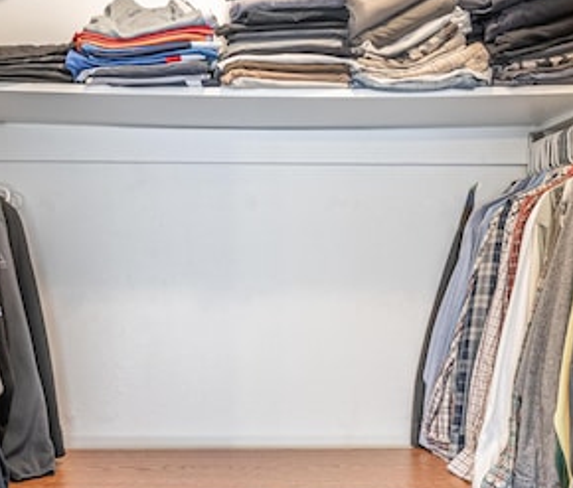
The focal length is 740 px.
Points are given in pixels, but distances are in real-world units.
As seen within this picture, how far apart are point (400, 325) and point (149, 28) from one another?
1.03 metres

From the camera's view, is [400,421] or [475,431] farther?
[400,421]

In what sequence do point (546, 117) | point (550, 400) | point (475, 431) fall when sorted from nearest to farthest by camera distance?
point (550, 400) < point (475, 431) < point (546, 117)

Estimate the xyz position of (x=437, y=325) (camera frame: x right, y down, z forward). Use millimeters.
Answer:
(403, 219, 1957)

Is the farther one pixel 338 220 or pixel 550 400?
pixel 338 220

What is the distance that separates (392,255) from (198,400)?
680 millimetres

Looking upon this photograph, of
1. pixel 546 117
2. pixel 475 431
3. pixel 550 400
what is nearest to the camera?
pixel 550 400

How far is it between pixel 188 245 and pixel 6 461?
29.5 inches

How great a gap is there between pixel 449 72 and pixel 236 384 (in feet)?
3.28

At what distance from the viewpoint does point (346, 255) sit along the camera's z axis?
2.09m

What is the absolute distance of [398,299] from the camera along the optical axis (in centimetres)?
209

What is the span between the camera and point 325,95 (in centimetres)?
177

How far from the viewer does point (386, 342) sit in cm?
208

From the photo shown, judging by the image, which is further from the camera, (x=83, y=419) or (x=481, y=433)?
(x=83, y=419)

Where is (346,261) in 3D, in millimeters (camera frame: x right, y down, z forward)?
(171, 54, 2092)

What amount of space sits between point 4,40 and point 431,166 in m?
1.22

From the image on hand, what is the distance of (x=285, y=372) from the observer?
207 centimetres

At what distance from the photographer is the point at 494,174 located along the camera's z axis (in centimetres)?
210

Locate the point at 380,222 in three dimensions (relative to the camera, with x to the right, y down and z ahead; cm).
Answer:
(27, -6, 209)

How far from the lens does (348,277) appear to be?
82.3 inches

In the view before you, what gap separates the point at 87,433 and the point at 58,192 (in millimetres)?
674

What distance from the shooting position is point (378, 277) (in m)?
2.09

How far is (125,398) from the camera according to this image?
205 cm
